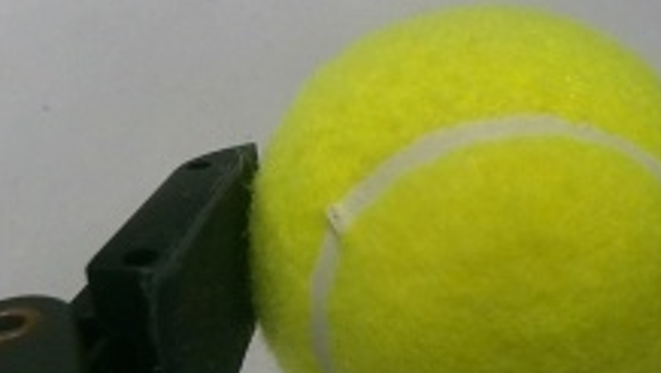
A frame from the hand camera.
Input: Distance between the surface at (x=168, y=40) and the fuzzy yellow tennis ball at (x=492, y=241) please
[a] 273 mm [b] 152 mm
Output: b
Input: how far between the surface at (x=398, y=177) and the surface at (x=504, y=159)
[mm] A rough figure will do.
Output: 13 mm
Input: How far into the scene is the fuzzy yellow tennis ball at (x=492, y=241), counting from the camera?
[a] 125 mm [b] 202 mm [c] 77 mm
Output: c
Input: Give me the depth of the surface at (x=365, y=28).
[a] 205 mm [b] 1193 mm [c] 663 mm [d] 368 mm
Output: a
Input: how far apart the surface at (x=523, y=356) and the surface at (x=31, y=101)
[a] 360 mm [b] 167 mm
Output: b
Input: Next: the surface at (x=31, y=101) or the surface at (x=523, y=356), which is closer to the camera?
[a] the surface at (x=523, y=356) [b] the surface at (x=31, y=101)
Output: a
